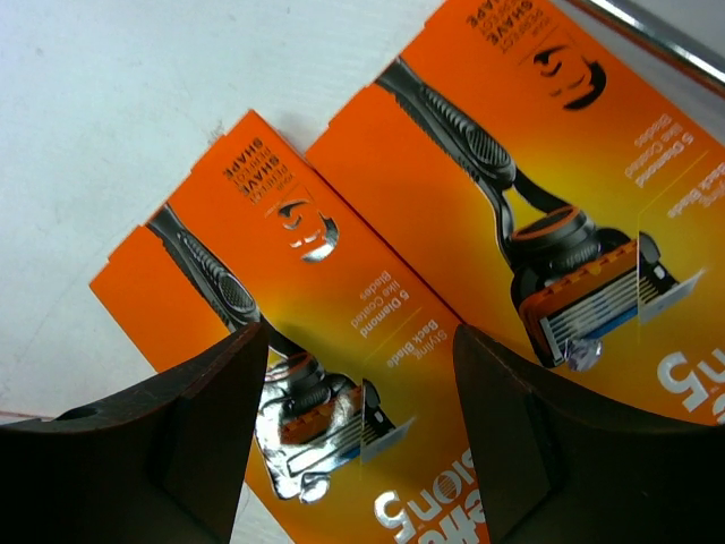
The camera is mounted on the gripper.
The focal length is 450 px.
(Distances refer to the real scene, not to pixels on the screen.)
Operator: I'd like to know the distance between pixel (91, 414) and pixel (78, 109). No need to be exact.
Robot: 8 inches
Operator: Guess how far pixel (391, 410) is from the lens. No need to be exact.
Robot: 6 inches
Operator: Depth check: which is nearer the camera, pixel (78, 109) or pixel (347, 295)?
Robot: Pixel (347, 295)
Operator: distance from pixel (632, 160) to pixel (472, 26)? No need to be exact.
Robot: 3 inches
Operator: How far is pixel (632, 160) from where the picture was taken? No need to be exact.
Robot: 6 inches
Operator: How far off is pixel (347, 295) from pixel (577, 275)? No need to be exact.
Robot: 3 inches
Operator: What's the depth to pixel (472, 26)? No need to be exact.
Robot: 6 inches
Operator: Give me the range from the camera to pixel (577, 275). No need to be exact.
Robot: 6 inches
